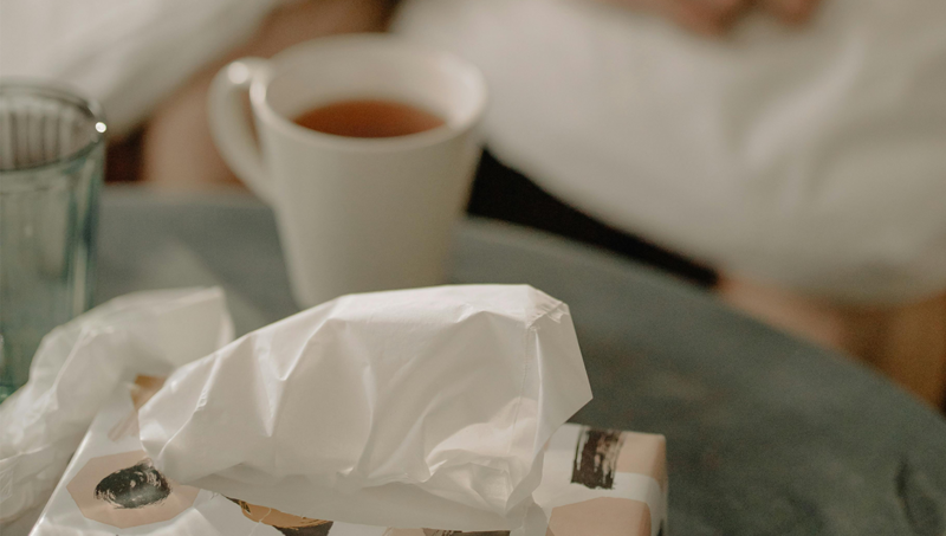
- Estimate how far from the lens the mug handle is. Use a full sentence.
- Measured from the camera, the mug handle is 445 millimetres away.
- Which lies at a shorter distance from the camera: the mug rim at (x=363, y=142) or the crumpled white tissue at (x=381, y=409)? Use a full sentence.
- In this photo, of the mug rim at (x=363, y=142) and the crumpled white tissue at (x=381, y=409), the one closer to the camera is the crumpled white tissue.
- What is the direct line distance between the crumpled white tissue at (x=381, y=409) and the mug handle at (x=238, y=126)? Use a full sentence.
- The mug handle at (x=238, y=126) lies at a distance from the crumpled white tissue at (x=381, y=409) of about 190 millimetres.
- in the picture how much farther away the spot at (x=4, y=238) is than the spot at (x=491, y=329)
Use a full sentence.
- The depth gap between the spot at (x=491, y=329) and the farther spot at (x=4, y=238) is 67 millimetres.
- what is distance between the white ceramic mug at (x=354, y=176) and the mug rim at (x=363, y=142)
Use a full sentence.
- distance from the white ceramic mug at (x=354, y=176) to the mug rim at (x=363, y=142) is roughly 13 millimetres
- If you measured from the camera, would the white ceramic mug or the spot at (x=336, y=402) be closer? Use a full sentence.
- In the comparison between the white ceramic mug and the spot at (x=336, y=402), the closer to the camera is the spot at (x=336, y=402).
